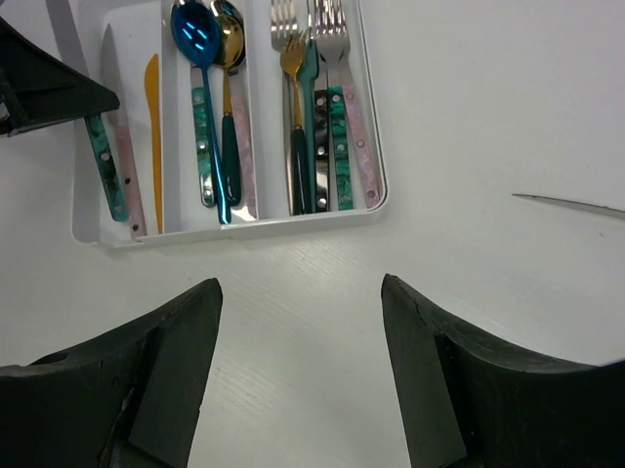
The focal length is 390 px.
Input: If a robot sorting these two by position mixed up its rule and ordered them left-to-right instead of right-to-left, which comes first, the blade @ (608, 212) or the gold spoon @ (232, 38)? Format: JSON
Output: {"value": "the gold spoon"}
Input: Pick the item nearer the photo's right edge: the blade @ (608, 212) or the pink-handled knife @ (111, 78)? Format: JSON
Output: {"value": "the blade"}
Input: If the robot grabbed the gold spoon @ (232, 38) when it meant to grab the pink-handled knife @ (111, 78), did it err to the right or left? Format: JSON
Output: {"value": "right"}
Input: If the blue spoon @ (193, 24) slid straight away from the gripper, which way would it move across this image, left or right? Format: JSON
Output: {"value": "left"}
